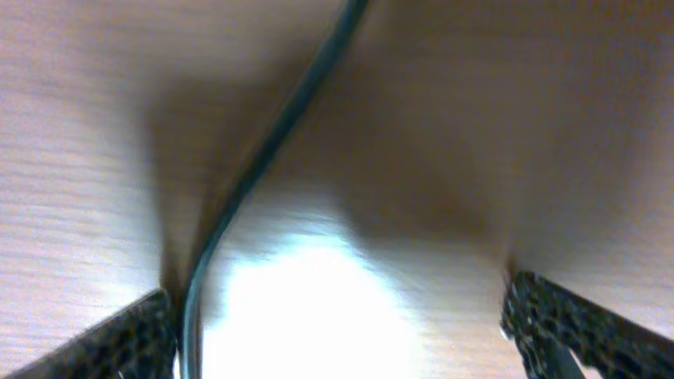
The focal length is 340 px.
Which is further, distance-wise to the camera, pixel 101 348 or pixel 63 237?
pixel 63 237

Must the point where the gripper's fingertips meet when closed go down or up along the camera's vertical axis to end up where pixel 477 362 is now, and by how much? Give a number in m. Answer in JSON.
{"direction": "down", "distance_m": 0.020}

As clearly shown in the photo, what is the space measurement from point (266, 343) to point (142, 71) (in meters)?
0.082

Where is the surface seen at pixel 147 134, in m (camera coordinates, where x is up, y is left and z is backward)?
(0.013, 0.046, -0.085)

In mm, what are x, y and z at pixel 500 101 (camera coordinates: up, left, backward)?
(21, -41, -84)

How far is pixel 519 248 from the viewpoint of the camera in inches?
3.75

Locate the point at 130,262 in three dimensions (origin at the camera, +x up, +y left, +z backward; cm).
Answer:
(-2.1, 5.7, -9.5)

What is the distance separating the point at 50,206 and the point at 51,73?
3.5 cm

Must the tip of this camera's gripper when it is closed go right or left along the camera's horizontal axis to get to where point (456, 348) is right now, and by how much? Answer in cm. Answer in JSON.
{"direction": "right", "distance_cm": 3.8}

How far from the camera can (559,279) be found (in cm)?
9.8

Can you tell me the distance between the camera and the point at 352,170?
88 millimetres

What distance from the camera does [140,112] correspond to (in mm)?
83

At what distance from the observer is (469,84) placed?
0.082 metres

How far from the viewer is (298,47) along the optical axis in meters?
0.079

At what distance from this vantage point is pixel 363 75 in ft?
0.266

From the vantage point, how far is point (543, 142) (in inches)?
3.41

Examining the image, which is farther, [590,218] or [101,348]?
[590,218]

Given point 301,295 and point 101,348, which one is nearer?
point 101,348

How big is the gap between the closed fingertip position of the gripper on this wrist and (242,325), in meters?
0.028

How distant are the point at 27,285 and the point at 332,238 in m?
0.088

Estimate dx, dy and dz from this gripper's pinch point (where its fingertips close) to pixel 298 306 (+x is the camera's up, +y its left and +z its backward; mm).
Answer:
(0, 10, -5)

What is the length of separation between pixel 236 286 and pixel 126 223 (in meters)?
0.034

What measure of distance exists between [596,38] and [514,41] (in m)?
0.019

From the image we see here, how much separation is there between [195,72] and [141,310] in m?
0.058

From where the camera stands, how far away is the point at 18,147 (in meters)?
0.085
